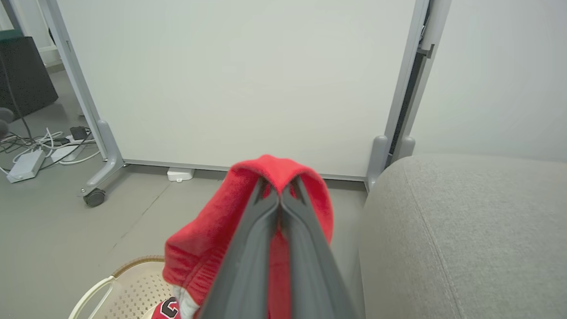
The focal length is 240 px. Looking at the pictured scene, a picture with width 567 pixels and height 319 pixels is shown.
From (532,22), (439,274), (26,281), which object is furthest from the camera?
(26,281)

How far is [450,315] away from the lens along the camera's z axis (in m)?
0.22

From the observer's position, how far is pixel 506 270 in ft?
0.74

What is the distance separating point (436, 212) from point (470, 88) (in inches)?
19.25

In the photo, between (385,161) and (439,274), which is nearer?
(439,274)

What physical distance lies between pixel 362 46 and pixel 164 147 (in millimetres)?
728

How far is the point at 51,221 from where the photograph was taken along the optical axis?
0.74m

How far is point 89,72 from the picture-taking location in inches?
28.47

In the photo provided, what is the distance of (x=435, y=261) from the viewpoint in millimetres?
264

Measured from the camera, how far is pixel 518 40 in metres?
0.53

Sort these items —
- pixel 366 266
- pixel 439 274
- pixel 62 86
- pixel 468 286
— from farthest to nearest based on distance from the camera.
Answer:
pixel 62 86 → pixel 366 266 → pixel 439 274 → pixel 468 286

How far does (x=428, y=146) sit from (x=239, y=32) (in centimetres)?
64.3

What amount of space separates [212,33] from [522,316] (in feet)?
2.47

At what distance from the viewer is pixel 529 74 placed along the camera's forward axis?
0.56m

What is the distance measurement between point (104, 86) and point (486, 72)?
3.660 ft

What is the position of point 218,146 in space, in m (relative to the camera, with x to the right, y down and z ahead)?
(-0.229, -0.044, 0.819)

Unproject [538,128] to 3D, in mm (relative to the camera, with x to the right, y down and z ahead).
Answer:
(725, -88, 634)

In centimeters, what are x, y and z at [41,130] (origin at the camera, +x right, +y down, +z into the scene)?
(-149.9, -18.0, 137.5)

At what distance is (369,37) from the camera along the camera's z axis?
57.6 centimetres

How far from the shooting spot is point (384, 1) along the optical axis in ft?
1.74

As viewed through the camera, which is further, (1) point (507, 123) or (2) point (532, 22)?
(1) point (507, 123)

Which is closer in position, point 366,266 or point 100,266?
point 366,266

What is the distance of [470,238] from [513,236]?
0.149 ft
